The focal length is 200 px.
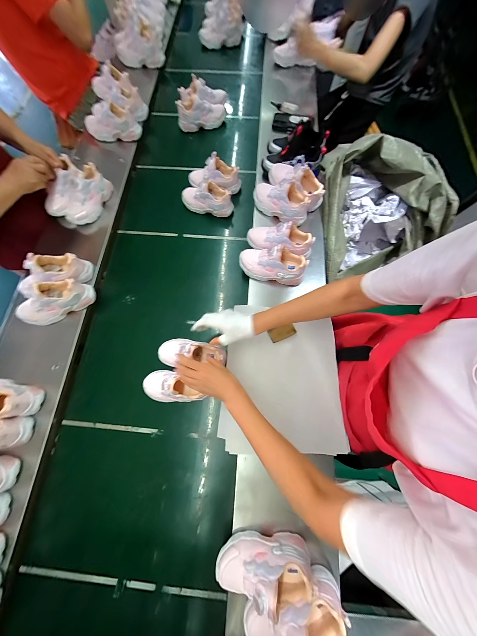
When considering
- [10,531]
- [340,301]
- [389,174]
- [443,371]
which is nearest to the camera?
[443,371]

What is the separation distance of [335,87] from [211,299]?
131.6 cm

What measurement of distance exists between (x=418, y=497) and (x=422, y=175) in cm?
88.7

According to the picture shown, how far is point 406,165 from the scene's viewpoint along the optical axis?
0.650 meters

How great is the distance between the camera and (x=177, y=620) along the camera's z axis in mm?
815

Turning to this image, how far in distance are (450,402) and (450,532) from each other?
0.110 metres

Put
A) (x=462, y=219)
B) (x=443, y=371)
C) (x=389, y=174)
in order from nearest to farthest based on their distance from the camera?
(x=443, y=371) → (x=389, y=174) → (x=462, y=219)

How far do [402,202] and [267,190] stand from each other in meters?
0.481

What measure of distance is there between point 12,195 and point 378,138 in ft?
3.449

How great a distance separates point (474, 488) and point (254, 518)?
0.474 m

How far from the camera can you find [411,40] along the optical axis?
0.726 meters

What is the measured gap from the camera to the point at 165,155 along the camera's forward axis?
3.256 feet

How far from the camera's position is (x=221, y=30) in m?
0.956

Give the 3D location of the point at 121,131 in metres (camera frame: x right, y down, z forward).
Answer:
(-0.447, -0.713, 0.776)

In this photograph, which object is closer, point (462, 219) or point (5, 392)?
point (5, 392)

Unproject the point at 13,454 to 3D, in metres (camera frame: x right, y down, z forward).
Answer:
(-0.565, 0.343, 0.511)

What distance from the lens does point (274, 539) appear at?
1.452 ft

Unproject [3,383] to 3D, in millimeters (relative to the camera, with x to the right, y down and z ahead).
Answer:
(-613, 170, 531)

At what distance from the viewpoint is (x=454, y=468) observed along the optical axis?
0.184m

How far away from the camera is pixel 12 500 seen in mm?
487

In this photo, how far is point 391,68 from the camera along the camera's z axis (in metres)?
0.804

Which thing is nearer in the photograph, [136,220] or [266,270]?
[266,270]
